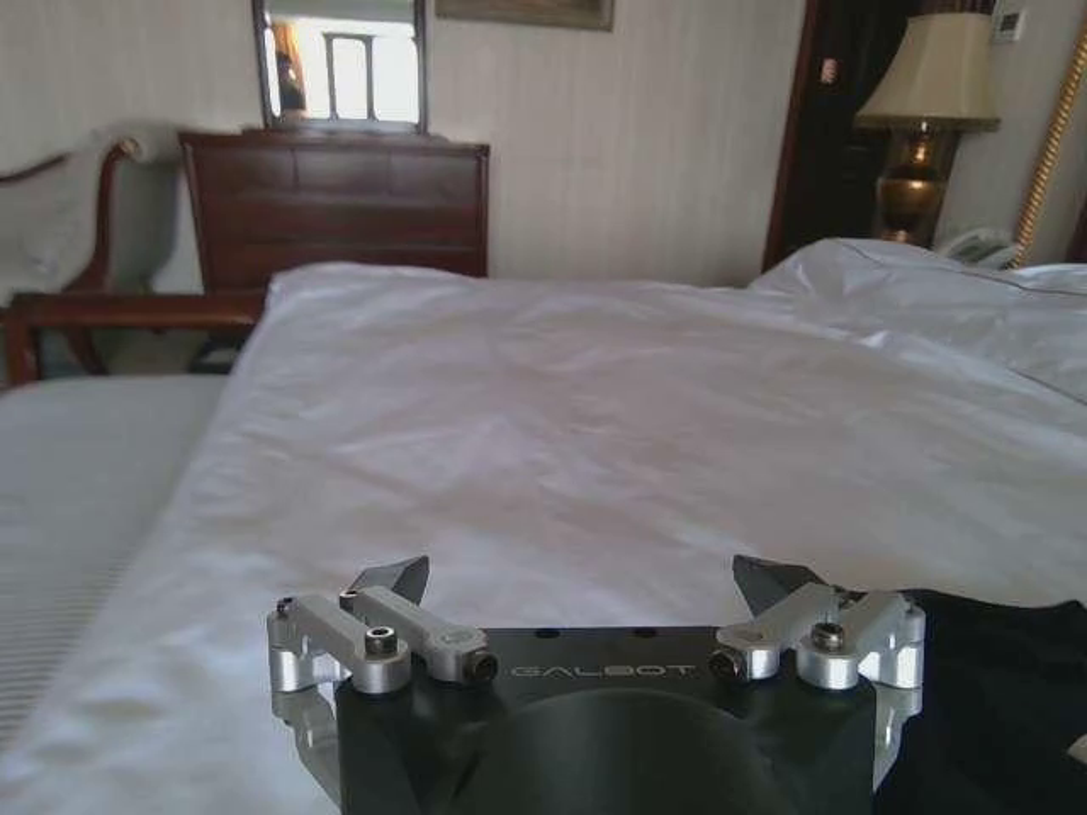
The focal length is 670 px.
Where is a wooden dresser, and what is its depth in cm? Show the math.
Location: (284, 199)
Endpoints: (194, 212), (486, 204)
Span in pixels = √((486 − 194)² + (212 − 204)²) = 292 px
Physical span ≈ 110.8 cm
Distance from the camera = focal length × physical span / span in pixels = 670 × 110.8 / 292 = 254.2 cm
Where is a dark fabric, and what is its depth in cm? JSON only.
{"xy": [997, 725], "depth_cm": 32.0}
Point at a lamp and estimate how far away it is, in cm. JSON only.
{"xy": [934, 94], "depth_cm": 201.0}
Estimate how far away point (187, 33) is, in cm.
266.0
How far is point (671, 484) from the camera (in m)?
0.580
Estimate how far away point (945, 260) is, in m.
1.343
